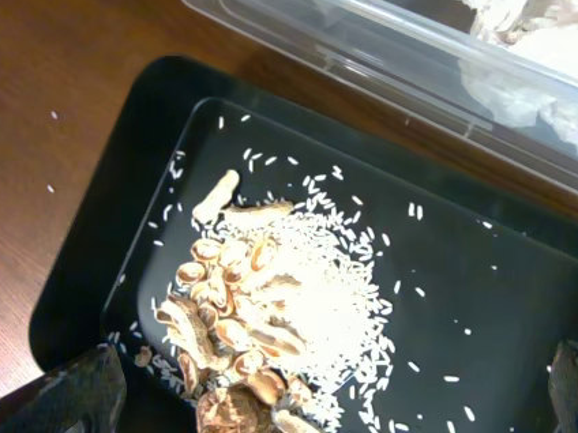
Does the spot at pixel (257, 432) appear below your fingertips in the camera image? Yes.
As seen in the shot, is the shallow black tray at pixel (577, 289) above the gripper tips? Yes.
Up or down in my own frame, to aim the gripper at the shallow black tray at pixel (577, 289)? Down.
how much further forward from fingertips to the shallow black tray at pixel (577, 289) ~9.1 cm.
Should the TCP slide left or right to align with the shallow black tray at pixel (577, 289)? Right.
